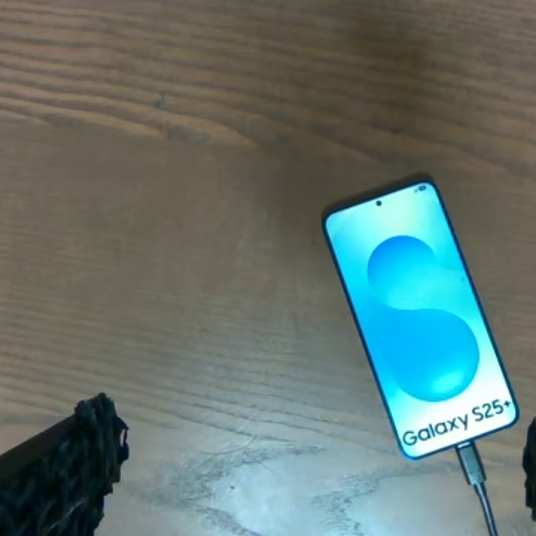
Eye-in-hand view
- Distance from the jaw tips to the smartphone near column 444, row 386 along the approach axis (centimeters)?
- 15.6 centimeters ahead.
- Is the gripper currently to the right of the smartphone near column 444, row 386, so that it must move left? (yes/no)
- No.
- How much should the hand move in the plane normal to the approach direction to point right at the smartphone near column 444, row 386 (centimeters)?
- You'd move 7.2 centimeters to the right and 11.6 centimeters down.
